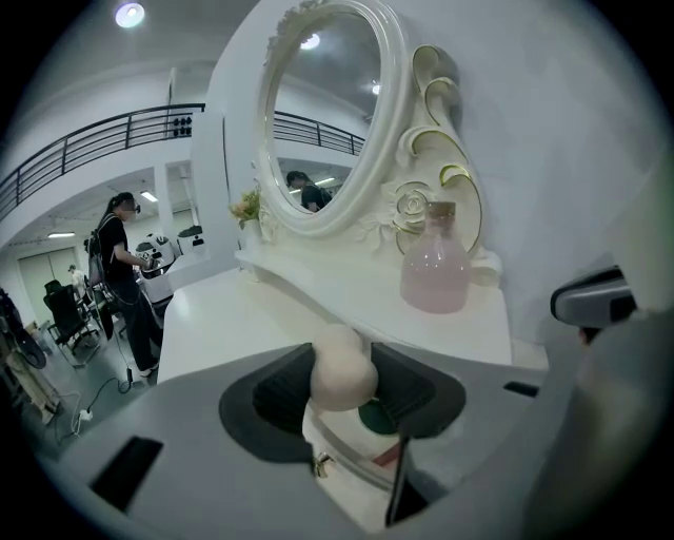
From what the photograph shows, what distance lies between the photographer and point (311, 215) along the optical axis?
1.139 feet

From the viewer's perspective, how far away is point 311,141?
10.110 feet

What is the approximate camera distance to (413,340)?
117mm

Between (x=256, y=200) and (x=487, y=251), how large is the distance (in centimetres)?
68.2

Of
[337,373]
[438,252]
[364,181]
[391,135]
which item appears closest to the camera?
[337,373]

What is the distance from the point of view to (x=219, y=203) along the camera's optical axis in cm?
95.3

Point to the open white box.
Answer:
[339, 477]

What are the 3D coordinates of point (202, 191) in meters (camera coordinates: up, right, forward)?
(0.550, -0.982, 0.858)

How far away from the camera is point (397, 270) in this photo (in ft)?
0.772

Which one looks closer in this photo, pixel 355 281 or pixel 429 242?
pixel 429 242

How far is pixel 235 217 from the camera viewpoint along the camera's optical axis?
0.574 meters

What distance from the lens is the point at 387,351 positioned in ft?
0.262

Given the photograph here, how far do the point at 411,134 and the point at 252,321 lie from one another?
0.408 meters

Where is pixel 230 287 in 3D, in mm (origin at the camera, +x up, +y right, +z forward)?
(-62, -359, 455)

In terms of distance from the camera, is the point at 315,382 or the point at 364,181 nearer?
the point at 315,382

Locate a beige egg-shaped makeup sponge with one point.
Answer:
[341, 368]

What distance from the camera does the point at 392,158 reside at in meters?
0.185

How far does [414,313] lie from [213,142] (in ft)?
5.103

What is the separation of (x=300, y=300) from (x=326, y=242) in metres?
0.147
